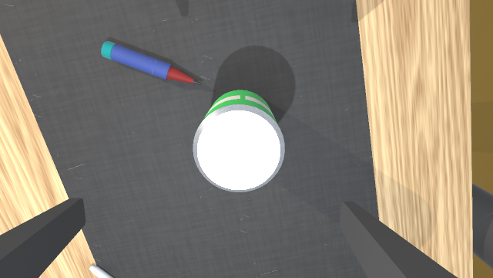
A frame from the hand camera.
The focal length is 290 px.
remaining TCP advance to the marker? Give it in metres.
0.202 m.
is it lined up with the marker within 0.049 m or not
No.
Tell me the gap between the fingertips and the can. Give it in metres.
0.109 m.
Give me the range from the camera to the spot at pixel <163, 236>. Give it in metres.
0.378 m.
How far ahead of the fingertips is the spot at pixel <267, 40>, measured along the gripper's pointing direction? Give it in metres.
0.217 m.
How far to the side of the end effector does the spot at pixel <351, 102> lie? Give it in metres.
0.138 m to the right.
